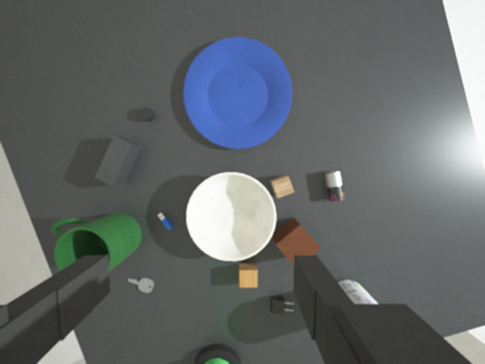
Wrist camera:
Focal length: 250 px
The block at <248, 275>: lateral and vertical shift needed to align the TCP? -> right: 3.2 cm; down: 14.4 cm
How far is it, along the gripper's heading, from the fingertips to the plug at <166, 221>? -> about 31.1 cm
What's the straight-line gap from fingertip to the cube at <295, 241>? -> about 30.0 cm
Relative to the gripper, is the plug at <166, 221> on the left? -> yes
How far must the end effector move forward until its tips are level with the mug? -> about 29.1 cm
